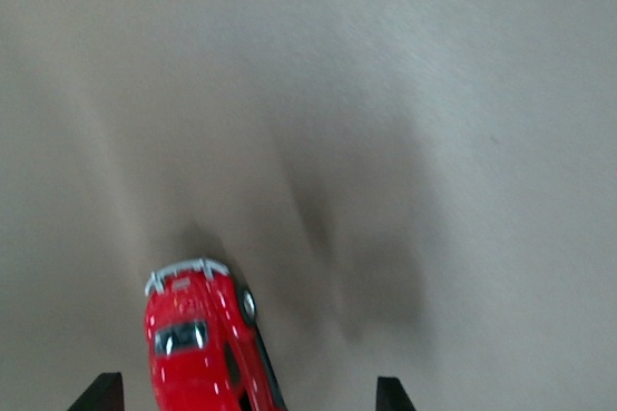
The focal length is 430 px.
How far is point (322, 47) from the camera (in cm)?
16.5
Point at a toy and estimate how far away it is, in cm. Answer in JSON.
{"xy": [216, 389], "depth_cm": 17.2}
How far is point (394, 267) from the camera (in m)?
0.181
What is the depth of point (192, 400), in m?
0.173
